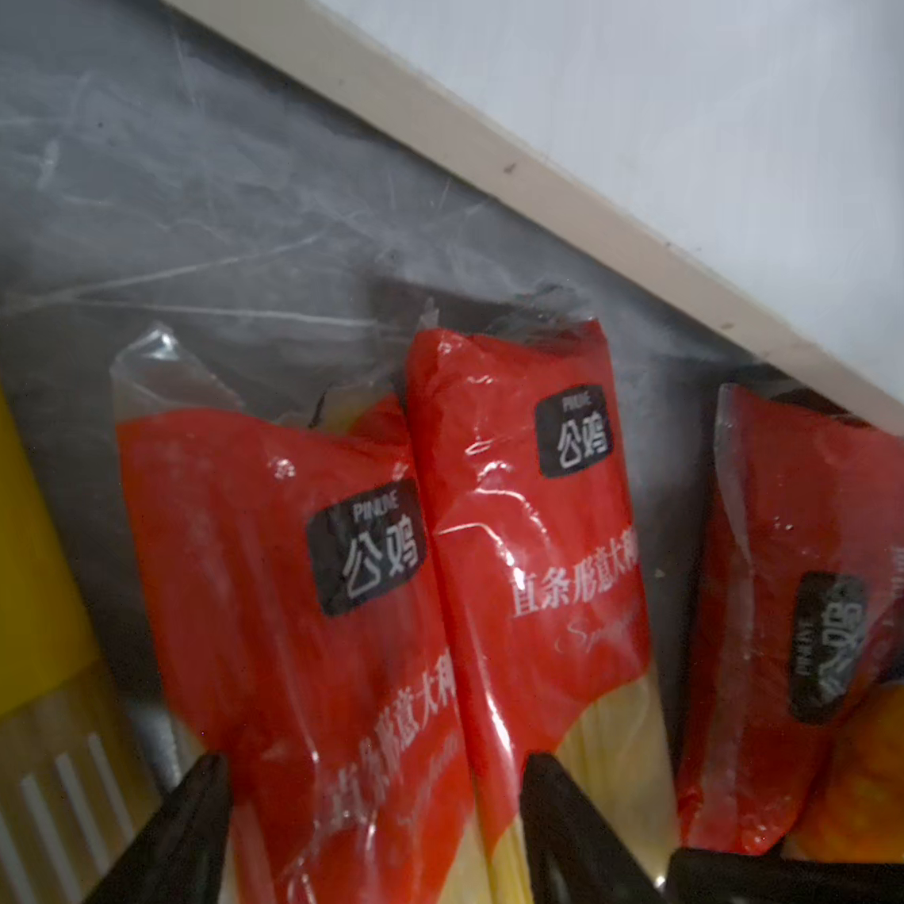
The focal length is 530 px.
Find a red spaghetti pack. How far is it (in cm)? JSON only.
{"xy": [848, 530], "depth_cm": 18.9}
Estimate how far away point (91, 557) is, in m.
0.126
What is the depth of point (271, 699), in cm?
9.2
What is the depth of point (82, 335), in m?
0.124
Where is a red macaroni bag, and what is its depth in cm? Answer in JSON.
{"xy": [277, 517], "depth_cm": 9.5}
